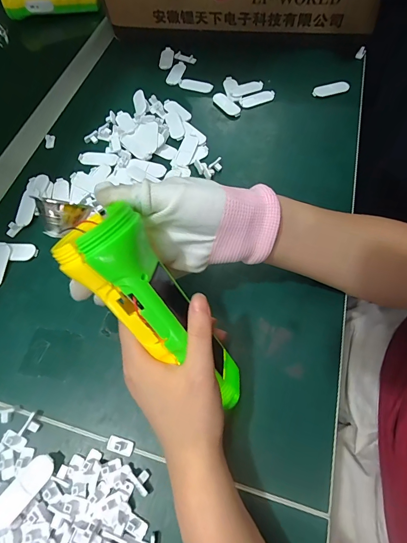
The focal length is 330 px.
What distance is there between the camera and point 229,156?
38.6 centimetres

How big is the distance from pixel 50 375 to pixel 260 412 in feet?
0.61

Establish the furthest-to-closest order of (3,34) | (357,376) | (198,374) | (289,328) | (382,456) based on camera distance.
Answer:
(3,34)
(357,376)
(382,456)
(289,328)
(198,374)

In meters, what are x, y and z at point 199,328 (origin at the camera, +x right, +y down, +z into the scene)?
(-0.003, 0.035, 0.212)

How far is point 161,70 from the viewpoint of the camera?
1.537ft

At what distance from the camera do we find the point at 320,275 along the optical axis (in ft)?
0.90

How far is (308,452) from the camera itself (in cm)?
27.0

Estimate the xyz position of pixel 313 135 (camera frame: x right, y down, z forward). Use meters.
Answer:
(0.140, -0.173, 0.405)

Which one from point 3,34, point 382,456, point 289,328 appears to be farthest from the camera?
point 3,34

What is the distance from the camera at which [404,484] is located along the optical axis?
0.33m

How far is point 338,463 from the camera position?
36.1 centimetres

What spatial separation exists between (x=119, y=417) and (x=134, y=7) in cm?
54.0

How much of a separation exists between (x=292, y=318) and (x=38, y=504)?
24.4cm

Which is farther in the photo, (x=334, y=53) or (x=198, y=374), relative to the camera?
(x=334, y=53)

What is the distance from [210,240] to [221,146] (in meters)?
0.21

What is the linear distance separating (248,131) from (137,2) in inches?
10.39

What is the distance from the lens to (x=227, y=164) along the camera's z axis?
1.260ft

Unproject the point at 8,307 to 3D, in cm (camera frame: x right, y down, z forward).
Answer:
(-19.4, 3.5, 32.9)

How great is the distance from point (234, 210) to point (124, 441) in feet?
0.66

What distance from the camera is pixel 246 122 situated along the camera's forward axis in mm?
415

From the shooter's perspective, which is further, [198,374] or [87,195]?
[87,195]

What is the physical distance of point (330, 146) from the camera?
0.40 meters
